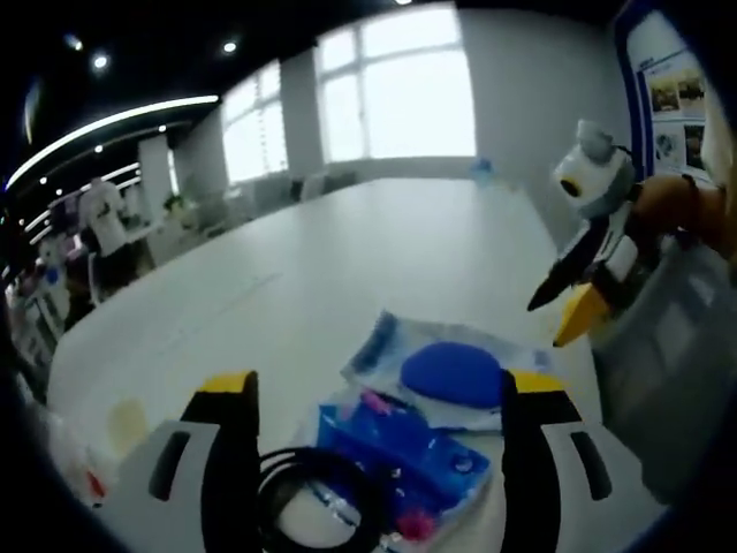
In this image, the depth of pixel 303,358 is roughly 269mm.
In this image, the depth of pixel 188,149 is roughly 3918mm.
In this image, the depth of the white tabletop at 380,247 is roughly 569mm.
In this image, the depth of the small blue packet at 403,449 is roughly 147mm.
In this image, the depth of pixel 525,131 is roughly 1585mm.
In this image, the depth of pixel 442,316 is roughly 322mm.
